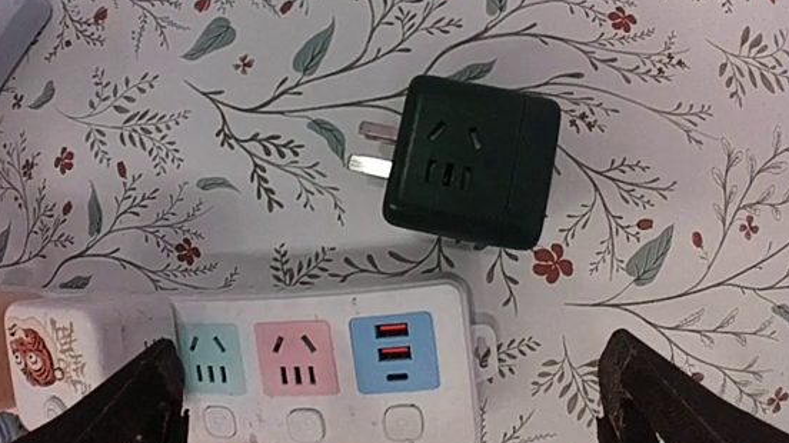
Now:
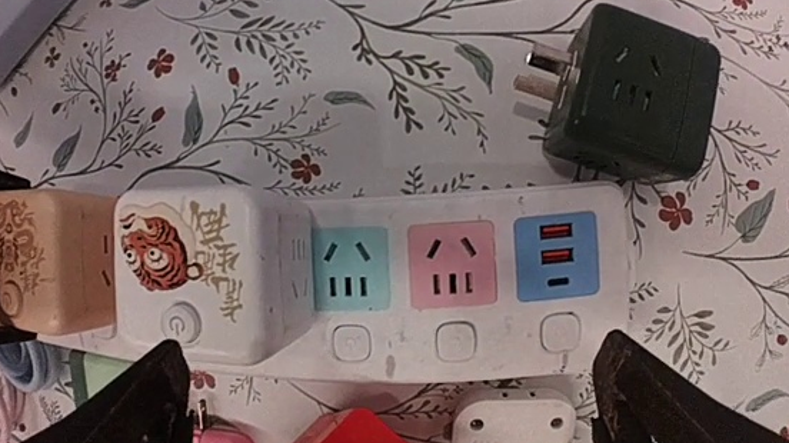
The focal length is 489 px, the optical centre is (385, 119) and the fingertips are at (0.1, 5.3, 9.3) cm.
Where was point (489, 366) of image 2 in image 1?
out of view
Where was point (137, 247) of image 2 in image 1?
[21, 351]
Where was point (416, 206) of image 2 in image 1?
[260, 305]
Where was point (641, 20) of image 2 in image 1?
[461, 88]
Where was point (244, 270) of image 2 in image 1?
[90, 376]
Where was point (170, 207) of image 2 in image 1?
[38, 322]
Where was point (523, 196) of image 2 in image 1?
[356, 297]
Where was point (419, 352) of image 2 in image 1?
[275, 433]
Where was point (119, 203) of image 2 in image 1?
[6, 314]
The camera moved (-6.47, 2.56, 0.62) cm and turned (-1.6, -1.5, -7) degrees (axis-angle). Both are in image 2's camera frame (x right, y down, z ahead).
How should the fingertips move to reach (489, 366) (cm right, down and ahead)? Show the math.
Match in image 1: out of view, so can't triangulate
Estimated depth ≈ 14.9 cm
Right of the camera ≈ 3.6 cm
Down from the camera ≈ 8.4 cm
Offset = (right, down, depth) - fingertips = (3.6, 8.4, 14.9) - (0.1, 5.3, 9.3) = (3.5, 3.1, 5.6) cm
Would the fingertips close on that exact spot? no
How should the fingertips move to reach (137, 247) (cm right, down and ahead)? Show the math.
Match in image 1: (21, 351)
Lens distortion: too large to triangulate
Estimated depth ≈ 13.9 cm
Right of the camera ≈ -7.9 cm
Down from the camera ≈ 4.1 cm
Offset = (right, down, depth) - fingertips = (-7.9, 4.1, 13.9) - (0.1, 5.3, 9.3) = (-8.0, -1.2, 4.6) cm
Would the fingertips close on that exact spot? no
